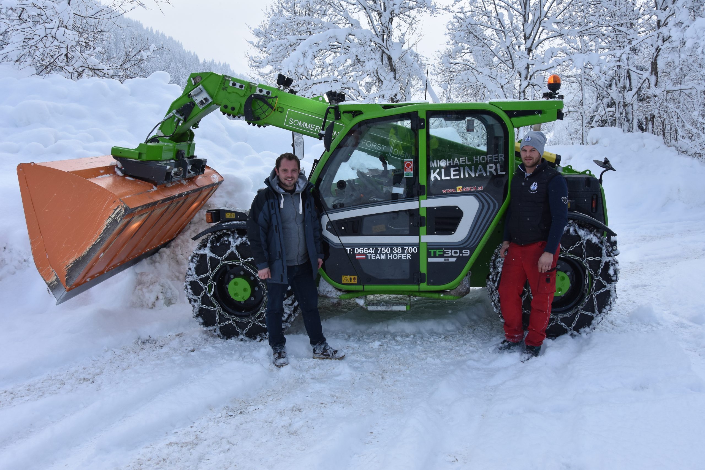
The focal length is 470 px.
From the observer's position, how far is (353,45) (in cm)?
1348

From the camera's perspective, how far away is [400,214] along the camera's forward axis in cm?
404

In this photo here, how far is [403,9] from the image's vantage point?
1410cm

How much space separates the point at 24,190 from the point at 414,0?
42.5 feet

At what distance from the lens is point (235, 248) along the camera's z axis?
4.30 meters

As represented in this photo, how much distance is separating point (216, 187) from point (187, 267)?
967 mm

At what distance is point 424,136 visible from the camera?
3.94m

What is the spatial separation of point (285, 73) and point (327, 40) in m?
1.63

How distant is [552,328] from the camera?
4164 millimetres

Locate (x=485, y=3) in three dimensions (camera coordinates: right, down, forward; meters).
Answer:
(4.24, -7.38, 15.11)

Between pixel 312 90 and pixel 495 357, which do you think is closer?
pixel 495 357

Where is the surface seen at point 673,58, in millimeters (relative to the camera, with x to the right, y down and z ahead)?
(9172, -5049, 13586)

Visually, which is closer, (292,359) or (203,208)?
(292,359)

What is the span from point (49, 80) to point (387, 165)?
7.42 m

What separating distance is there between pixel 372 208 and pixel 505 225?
3.65 ft

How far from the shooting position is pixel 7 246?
15.9 feet

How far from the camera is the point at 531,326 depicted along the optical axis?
152 inches

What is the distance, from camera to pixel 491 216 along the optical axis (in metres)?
4.02

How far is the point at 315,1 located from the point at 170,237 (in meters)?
11.0

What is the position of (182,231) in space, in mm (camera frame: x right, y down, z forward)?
(-1948, -35, 5441)

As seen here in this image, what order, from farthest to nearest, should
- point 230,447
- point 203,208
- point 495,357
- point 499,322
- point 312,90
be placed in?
point 312,90 → point 203,208 → point 499,322 → point 495,357 → point 230,447

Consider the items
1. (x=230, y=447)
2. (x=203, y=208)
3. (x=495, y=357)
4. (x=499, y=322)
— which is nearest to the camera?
(x=230, y=447)
